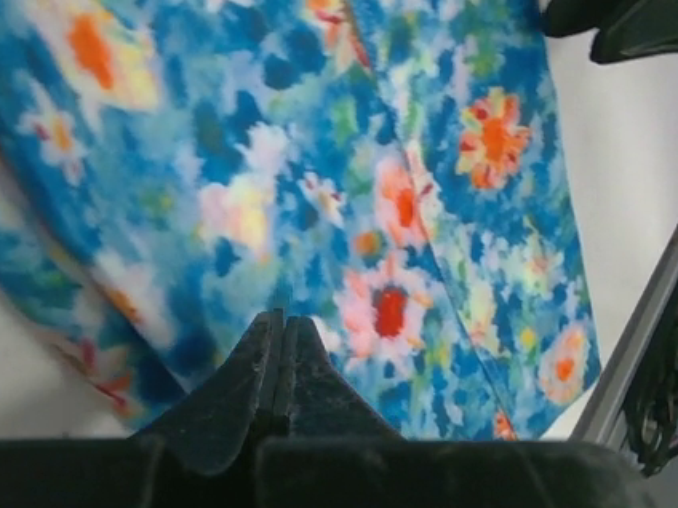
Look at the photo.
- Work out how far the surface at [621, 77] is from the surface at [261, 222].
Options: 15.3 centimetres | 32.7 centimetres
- 32.7 centimetres
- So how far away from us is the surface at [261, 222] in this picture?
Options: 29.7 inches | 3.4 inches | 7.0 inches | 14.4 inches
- 7.0 inches
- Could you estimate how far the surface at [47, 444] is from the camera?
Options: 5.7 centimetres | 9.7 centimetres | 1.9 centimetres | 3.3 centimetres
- 3.3 centimetres
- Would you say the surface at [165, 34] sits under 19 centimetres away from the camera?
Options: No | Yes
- Yes
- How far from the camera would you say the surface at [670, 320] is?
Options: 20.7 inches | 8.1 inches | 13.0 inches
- 20.7 inches
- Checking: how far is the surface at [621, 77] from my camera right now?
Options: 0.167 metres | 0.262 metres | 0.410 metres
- 0.410 metres
